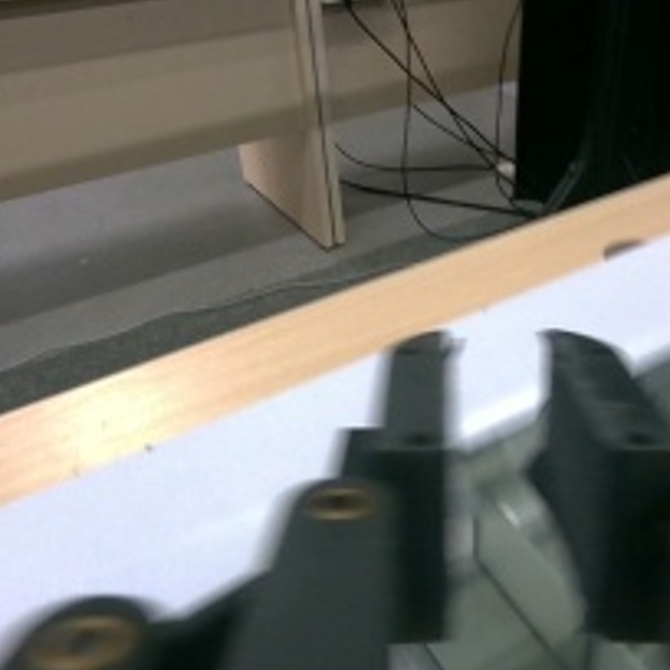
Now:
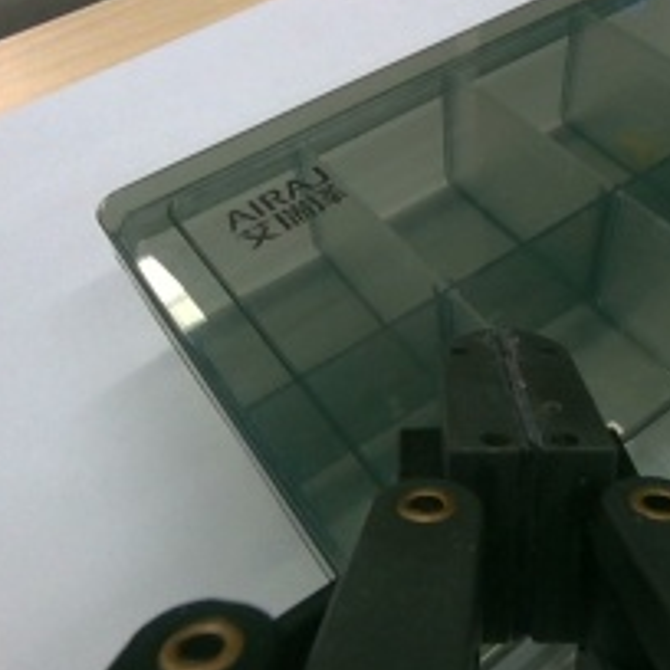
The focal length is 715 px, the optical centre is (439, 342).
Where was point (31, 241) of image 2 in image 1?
[251, 526]
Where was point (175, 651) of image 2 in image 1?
on the gripper
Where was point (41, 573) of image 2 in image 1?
out of view
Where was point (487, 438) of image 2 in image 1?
on the gripper
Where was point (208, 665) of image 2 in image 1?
on the gripper
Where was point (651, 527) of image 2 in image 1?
on the gripper
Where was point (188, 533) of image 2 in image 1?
out of view
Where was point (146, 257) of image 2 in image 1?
hidden
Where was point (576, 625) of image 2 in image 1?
on the gripper
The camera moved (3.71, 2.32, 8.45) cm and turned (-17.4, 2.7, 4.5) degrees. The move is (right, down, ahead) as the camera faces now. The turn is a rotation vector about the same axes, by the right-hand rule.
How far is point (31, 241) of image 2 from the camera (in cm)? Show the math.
Match in image 1: (251, 526)
Lens distortion: small
Without the rotation = (251, 526) rotated by (17.4, -2.7, -4.5) degrees = (228, 321)
Parallax in x = 228 - 31 = 197 px
Pixels from centre = 228 - 439 = -211 px
Depth = (focal length * move right - pixels from centre * move ahead) / parallax = (715 * 3.71 - (-211) * 8.45) / 197 = (2652.65 - (-1782.95)) / 197 = 4435.6 / 197 = 22.5 cm
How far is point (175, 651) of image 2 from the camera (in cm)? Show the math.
Match in image 1: it moves with the camera, so can't triangulate
Depth by eye ~ 5.7 cm
